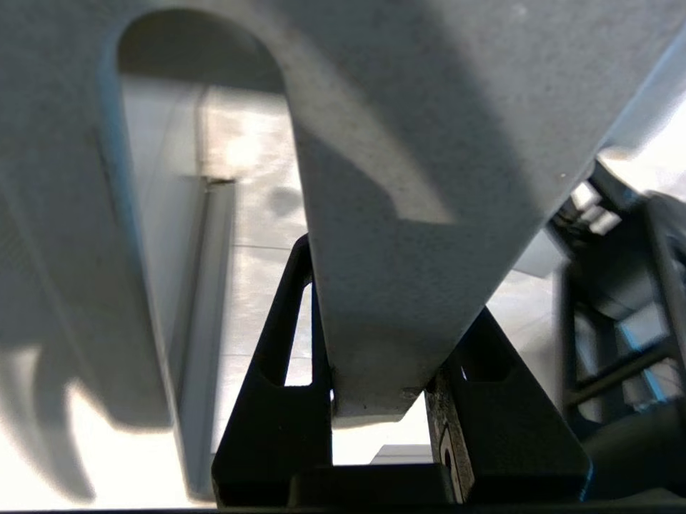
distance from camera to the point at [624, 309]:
25.0 inches
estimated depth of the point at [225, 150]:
39.8 inches
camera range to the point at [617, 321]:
25.5 inches
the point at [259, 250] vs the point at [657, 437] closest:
the point at [657, 437]
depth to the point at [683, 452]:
15.3 inches
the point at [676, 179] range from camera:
46.2 inches
